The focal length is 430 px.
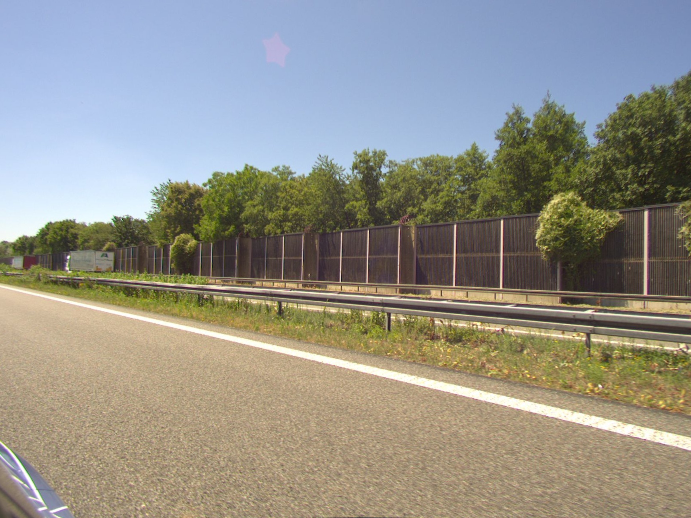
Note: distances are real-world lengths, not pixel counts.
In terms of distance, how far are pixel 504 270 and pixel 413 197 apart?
12.5 metres

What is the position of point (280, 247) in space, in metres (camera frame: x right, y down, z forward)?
(-6.91, -1.17, 46.18)

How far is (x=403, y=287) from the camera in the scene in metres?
31.3

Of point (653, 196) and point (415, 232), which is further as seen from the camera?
point (415, 232)

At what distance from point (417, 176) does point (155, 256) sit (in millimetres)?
51006

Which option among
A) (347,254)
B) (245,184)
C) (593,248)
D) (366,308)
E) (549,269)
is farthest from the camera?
(245,184)

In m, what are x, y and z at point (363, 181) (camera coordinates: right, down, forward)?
(1.80, -7.20, 41.24)

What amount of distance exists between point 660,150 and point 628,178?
206cm

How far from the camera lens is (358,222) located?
49152 millimetres

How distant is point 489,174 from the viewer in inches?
1204

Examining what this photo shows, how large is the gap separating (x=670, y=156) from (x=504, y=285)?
37.8 feet

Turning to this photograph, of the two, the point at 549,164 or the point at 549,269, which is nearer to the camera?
the point at 549,269

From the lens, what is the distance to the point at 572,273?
25.2 m

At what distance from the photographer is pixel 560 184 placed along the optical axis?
27.7m

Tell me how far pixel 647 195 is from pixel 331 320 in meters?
22.1

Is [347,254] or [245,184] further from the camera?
[245,184]

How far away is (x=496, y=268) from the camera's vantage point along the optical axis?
28.6 metres

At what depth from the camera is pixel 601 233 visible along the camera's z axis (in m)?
24.0

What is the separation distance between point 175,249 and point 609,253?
54.7 metres

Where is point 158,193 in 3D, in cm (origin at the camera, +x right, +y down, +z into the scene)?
(-2971, -1013, 7001)

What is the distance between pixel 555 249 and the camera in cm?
2425

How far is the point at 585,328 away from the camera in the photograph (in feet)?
19.9

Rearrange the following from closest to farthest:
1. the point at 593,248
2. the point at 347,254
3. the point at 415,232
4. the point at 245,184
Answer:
1. the point at 593,248
2. the point at 415,232
3. the point at 347,254
4. the point at 245,184
